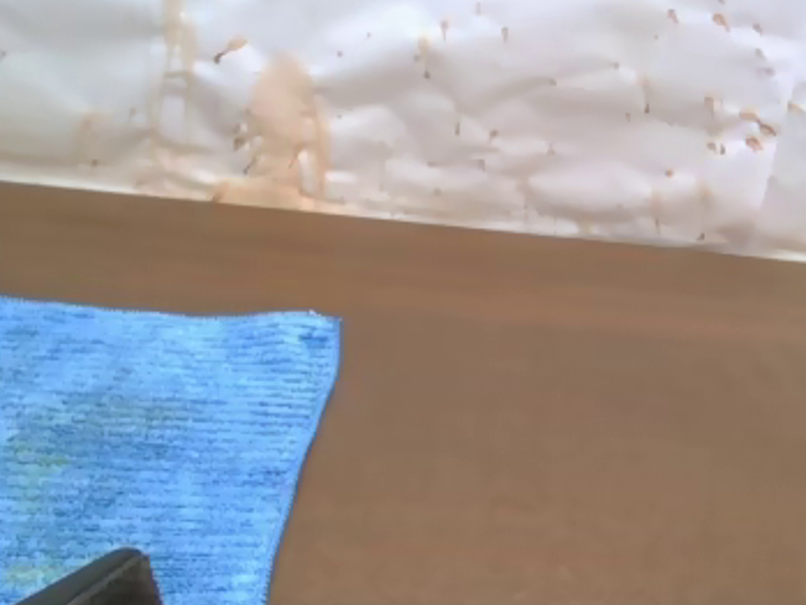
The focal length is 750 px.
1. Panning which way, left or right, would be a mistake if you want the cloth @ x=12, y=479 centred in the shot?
right
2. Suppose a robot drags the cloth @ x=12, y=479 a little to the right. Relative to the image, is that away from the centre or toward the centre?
toward the centre
